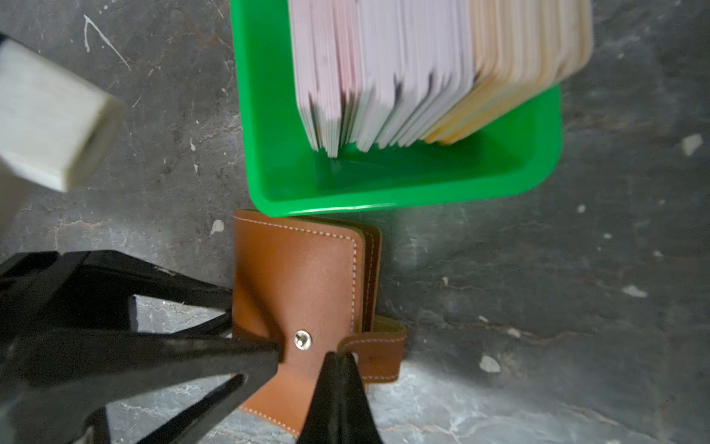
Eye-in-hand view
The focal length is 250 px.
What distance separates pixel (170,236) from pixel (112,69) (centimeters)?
13 centimeters
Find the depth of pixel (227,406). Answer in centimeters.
10 centimeters
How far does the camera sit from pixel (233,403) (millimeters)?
107 millimeters
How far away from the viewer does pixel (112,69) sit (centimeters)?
19 centimeters
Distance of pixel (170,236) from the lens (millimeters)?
176 millimeters
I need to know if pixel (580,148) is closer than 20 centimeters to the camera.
yes
